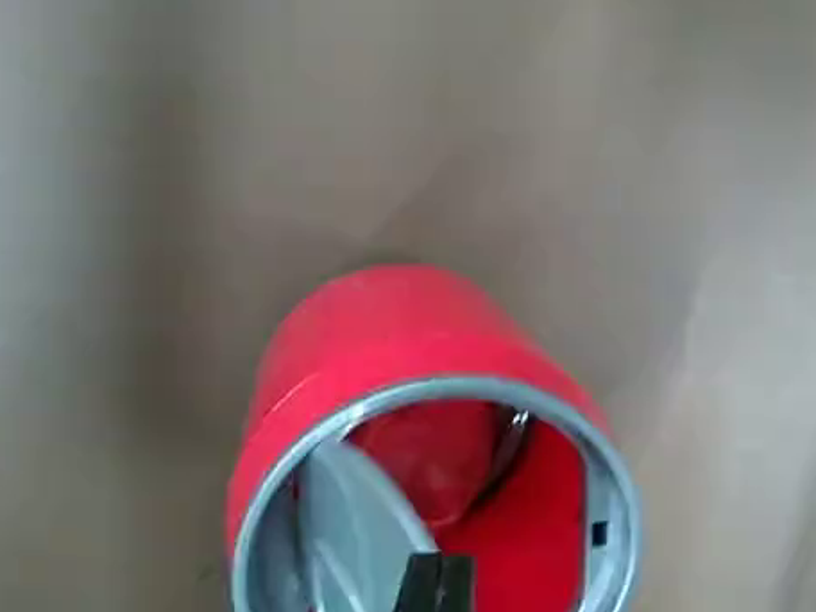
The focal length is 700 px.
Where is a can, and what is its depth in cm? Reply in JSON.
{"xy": [392, 339], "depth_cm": 28.6}
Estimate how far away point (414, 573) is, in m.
0.140
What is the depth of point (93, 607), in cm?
47.1
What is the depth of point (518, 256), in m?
0.459
